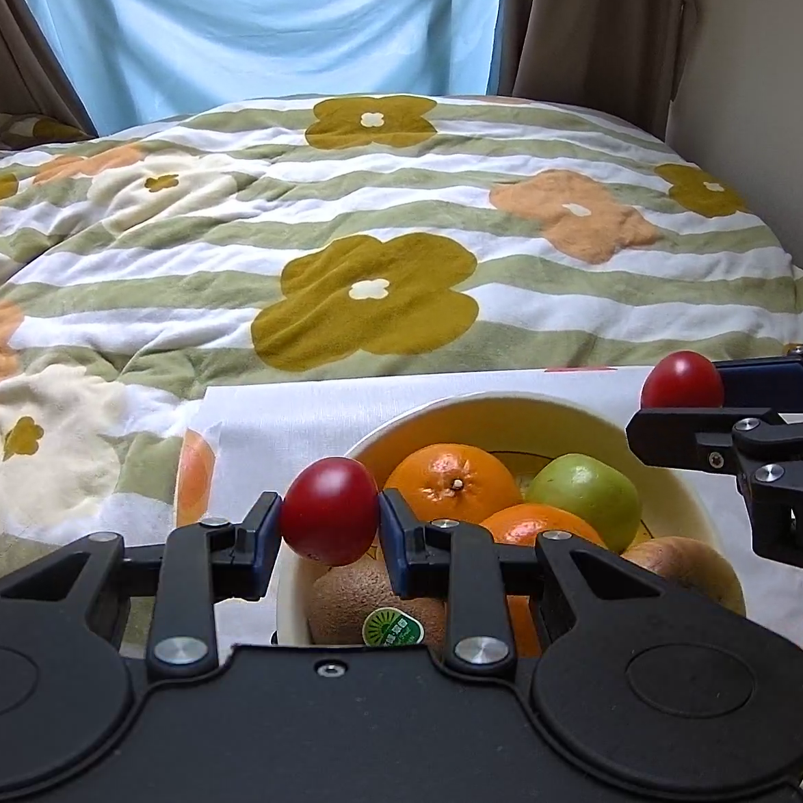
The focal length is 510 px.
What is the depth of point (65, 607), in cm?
6.7
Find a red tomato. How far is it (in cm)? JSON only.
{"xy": [330, 507], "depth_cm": 14.5}
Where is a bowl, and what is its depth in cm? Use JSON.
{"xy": [528, 431], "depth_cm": 23.8}
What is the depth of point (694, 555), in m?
0.145
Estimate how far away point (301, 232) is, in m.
0.733
